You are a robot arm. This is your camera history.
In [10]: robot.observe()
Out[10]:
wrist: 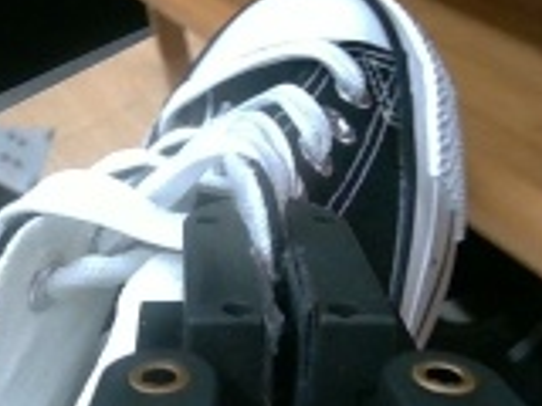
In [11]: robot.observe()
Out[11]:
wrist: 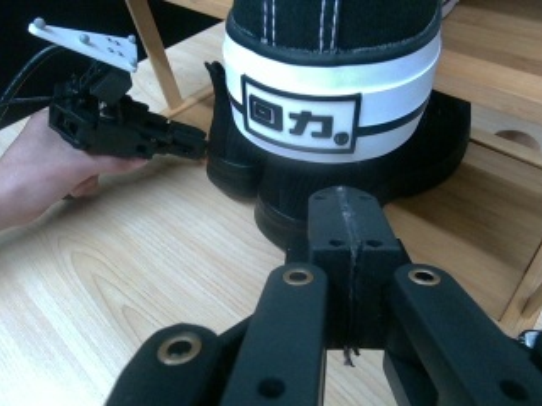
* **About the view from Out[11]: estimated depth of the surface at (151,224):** 37.5 centimeters
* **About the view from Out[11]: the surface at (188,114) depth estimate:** 48.7 centimeters
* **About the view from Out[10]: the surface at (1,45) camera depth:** 129.5 centimeters
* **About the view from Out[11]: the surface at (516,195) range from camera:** 33.2 centimeters
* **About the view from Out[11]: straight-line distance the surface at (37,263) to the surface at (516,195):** 45.5 centimeters
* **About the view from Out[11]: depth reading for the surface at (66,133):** 31.7 centimeters
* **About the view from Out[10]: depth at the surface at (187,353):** 7.5 centimeters
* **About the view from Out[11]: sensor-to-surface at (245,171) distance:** 33.8 centimeters
